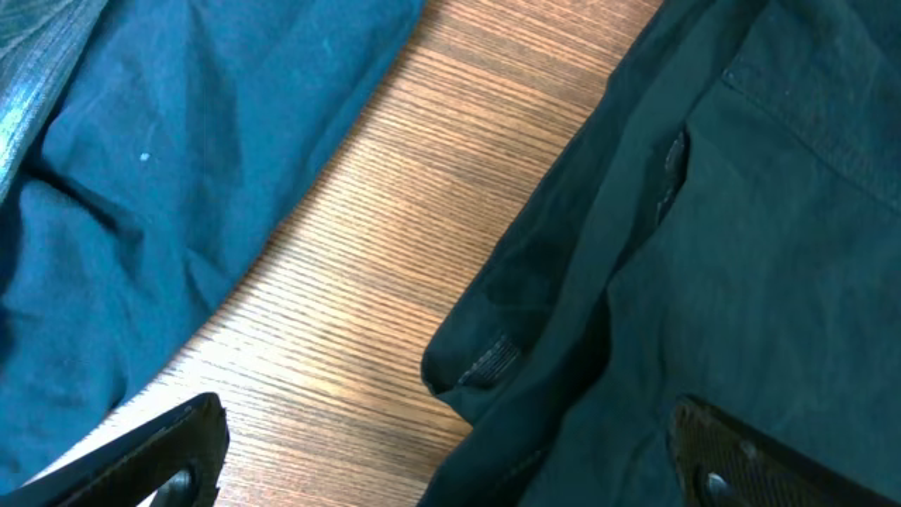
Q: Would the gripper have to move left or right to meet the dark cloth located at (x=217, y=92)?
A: Hmm, left.
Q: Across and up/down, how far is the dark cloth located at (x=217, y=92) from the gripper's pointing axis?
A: The gripper should go 2.9 inches to the left and 2.2 inches up.
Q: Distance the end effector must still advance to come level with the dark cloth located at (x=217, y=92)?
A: About 3.2 inches.
